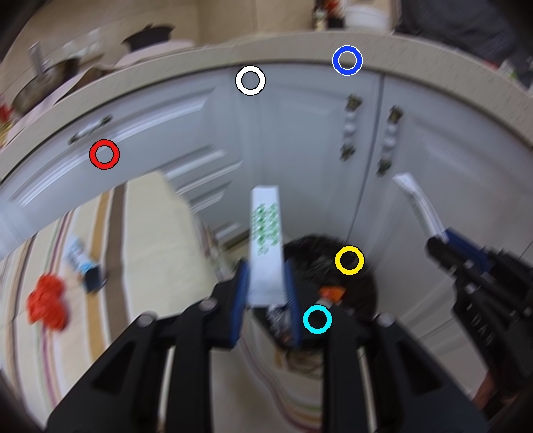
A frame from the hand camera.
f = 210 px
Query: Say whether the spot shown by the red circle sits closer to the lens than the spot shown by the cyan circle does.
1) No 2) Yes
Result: 1) No
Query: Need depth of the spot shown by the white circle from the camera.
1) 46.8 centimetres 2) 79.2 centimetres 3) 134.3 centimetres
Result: 1) 46.8 centimetres
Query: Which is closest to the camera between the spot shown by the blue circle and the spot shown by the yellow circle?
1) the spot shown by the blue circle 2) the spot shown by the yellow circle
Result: 1) the spot shown by the blue circle
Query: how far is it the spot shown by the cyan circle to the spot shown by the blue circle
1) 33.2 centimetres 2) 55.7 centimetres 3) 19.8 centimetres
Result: 1) 33.2 centimetres
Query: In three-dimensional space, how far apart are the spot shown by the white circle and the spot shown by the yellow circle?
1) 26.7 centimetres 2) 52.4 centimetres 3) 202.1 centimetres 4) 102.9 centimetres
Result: 2) 52.4 centimetres
